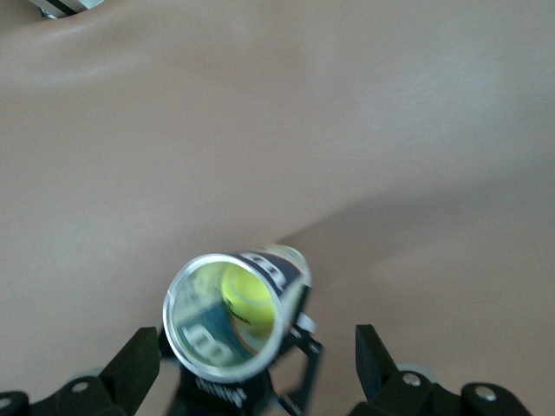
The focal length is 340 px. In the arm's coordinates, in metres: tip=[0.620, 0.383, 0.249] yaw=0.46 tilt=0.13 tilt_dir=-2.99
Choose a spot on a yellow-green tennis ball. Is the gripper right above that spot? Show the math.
Yellow-green tennis ball: at (247, 299)
Going straight down, the gripper lands at: (268, 304)
Gap right in the image ~ -0.023 m
Gap up in the image ~ -0.013 m
Image right, in the arm's axes = (cos(yaw), sin(yaw)) = (cos(0.46), sin(0.46)) = (0.896, 0.444)
Image up, in the arm's axes = (-sin(yaw), cos(yaw)) = (-0.444, 0.896)
Move = gap right * image right + gap up * image up = -0.023 * (0.896, 0.444) + (-0.013) * (-0.444, 0.896) = (-0.015, -0.022) m
New position = tip + move = (0.620, 0.383) + (-0.015, -0.022) = (0.605, 0.361) m
Distance to move = sqrt((-0.015)**2 + (-0.022)**2) = 0.027 m
Lined up (within 0.02 m)? 0.027 >= 0.02, so no
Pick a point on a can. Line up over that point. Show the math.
Can: at (275, 268)
Going straight down, the gripper lands at: (268, 304)
Gap right in the image ~ 0.000 m
Gap up in the image ~ 0.014 m
Image right, in the arm's axes = (cos(yaw), sin(yaw)) = (cos(0.46), sin(0.46)) = (0.896, 0.444)
Image up, in the arm's axes = (-sin(yaw), cos(yaw)) = (-0.444, 0.896)
Move = gap right * image right + gap up * image up = 0.000 * (0.896, 0.444) + 0.014 * (-0.444, 0.896) = (-0.006, 0.013) m
New position = tip + move = (0.620, 0.383) + (-0.006, 0.013) = (0.614, 0.396) m
Distance to move = sqrt((-0.006)**2 + 0.013**2) = 0.014 m
Lined up to begin with (within 0.02 m)? 0.014 < 0.02, so yes
